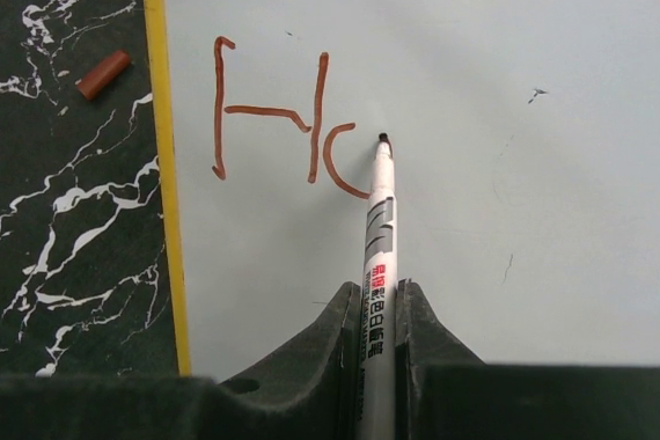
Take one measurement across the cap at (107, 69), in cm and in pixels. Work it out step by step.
True size ≈ 4.1 cm
Edge pixels: (81, 93), (126, 53)
Size in the image = √((126 − 81)² + (93 − 53)²) = 60 px
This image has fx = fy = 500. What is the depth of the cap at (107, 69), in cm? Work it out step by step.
Distance = focal length × true size ÷ size in the image = 500 × 4.1 ÷ 60 = 34.2 cm
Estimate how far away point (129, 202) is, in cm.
33.7
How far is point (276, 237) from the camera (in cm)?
22.3
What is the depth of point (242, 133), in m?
0.190
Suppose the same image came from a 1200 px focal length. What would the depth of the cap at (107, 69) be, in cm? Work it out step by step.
Distance = focal length × true size ÷ size in the image = 1200 × 4.1 ÷ 60 = 82.0 cm
